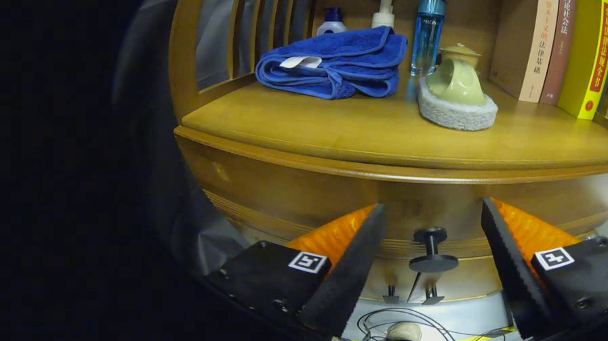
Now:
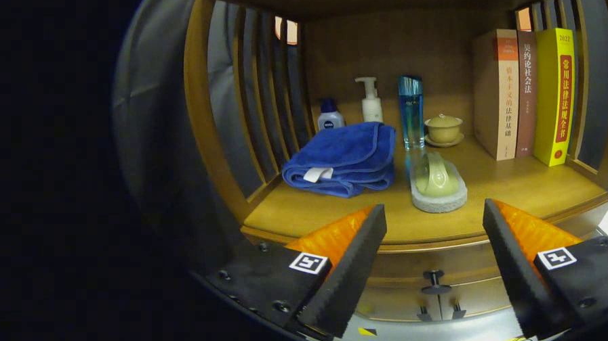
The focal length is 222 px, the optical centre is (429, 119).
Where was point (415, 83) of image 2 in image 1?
[439, 3]
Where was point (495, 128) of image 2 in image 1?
[523, 62]
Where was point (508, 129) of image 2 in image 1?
[538, 65]
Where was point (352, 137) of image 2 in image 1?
[356, 33]
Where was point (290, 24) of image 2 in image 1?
out of view
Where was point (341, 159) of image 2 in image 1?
[337, 50]
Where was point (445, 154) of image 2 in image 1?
hidden
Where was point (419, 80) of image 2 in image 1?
[443, 2]
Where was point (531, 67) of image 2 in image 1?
[569, 10]
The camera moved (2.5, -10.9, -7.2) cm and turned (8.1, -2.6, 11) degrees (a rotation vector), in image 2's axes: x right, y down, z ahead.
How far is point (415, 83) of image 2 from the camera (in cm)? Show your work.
In image 1: (439, 3)
Lens distortion: too large to triangulate
Estimated depth ≈ 46.9 cm
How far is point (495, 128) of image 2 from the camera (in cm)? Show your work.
In image 1: (523, 62)
Lens distortion: too large to triangulate
Estimated depth ≈ 40.9 cm
